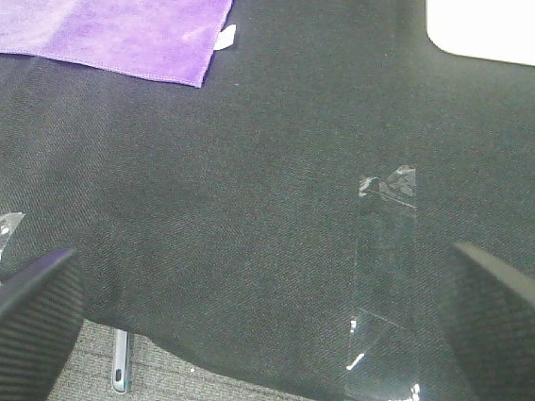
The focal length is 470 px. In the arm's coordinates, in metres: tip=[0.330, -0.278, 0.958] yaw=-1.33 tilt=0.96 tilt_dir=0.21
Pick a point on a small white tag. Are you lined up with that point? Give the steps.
Small white tag: pixel (225, 41)
Going straight down, the gripper lands at: (236, 398)
Gap right in the picture ≈ -0.017 m
Gap up in the picture ≈ 0.312 m
Picture right, in the arm's axes = (cos(yaw), sin(yaw)) = (cos(-1.33), sin(-1.33)) = (0.238, -0.971)
Picture up, in the arm's axes = (-sin(yaw), cos(yaw)) = (0.971, 0.238)
Move = gap right · picture right + gap up · picture up = -0.017 · (0.238, -0.971) + 0.312 · (0.971, 0.238) = (0.299, 0.091) m
Target = tip + move = (0.330, -0.278) + (0.299, 0.091) = (0.629, -0.187) m
Length of the move = √(0.299² + 0.091²) = 0.313 m
Lined up (within 0.02 m)? 0.313 ≥ 0.02, so no
